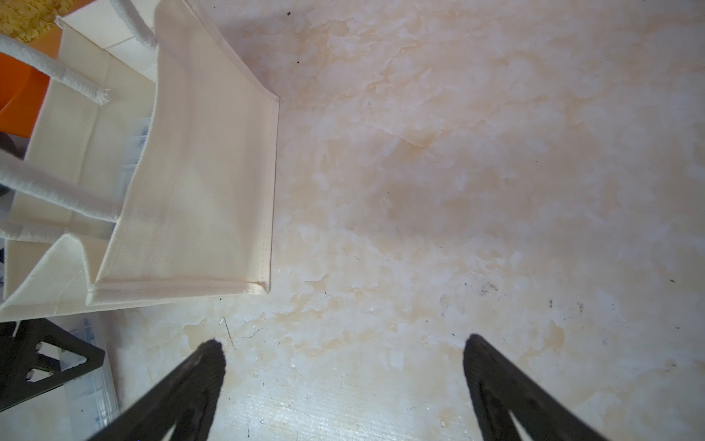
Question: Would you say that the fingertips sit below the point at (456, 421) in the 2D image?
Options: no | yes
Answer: no

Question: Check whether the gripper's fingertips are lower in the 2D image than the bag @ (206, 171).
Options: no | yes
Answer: yes

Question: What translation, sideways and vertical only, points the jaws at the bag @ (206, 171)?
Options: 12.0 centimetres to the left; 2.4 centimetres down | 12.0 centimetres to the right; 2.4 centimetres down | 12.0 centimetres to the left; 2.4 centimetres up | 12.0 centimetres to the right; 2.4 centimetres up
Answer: 12.0 centimetres to the left; 2.4 centimetres up

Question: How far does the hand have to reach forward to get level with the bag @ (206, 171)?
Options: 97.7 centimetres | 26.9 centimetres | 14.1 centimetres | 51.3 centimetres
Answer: 14.1 centimetres

